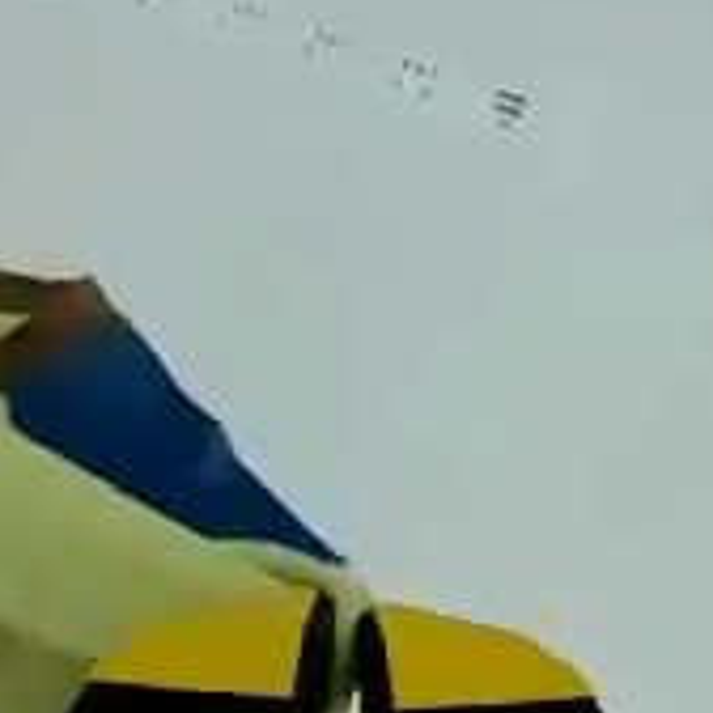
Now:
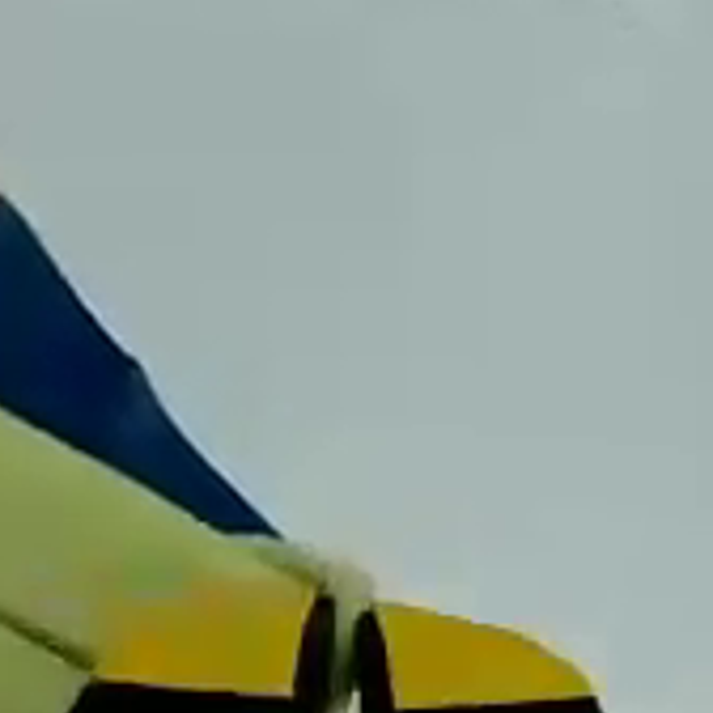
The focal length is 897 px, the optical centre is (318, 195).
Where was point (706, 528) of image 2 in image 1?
[594, 537]
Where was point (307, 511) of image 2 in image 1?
[328, 518]
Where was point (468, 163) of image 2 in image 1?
[437, 296]
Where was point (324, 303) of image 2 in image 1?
[338, 390]
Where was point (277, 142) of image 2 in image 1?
[306, 282]
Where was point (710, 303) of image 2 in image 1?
[605, 389]
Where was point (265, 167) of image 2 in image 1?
[298, 300]
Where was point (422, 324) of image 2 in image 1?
[402, 403]
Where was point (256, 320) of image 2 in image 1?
[294, 400]
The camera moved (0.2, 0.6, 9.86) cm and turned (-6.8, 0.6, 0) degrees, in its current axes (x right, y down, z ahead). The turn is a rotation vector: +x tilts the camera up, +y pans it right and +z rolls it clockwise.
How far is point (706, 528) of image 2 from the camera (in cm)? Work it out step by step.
Match in image 1: (594, 537)
Lens distortion: too large to triangulate
Estimated depth: about 16.0 cm
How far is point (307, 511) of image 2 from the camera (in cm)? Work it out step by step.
Match in image 1: (328, 518)
Lens distortion: too large to triangulate
Estimated depth: about 15.3 cm
